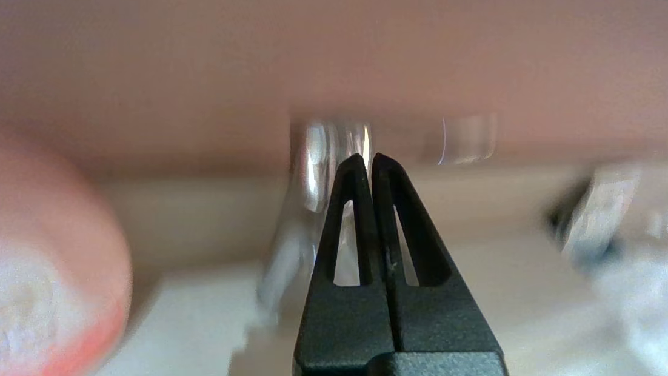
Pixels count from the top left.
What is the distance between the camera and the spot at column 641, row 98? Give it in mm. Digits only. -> 338
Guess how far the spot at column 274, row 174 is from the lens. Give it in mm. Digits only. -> 257
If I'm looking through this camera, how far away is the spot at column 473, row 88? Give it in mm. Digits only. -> 264
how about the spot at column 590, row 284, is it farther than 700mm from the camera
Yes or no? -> No.
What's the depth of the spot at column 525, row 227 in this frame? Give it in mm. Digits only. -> 392
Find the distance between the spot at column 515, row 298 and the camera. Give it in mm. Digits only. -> 324
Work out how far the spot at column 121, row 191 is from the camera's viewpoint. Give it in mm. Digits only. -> 223
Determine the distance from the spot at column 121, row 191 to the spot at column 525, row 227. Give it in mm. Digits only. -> 359
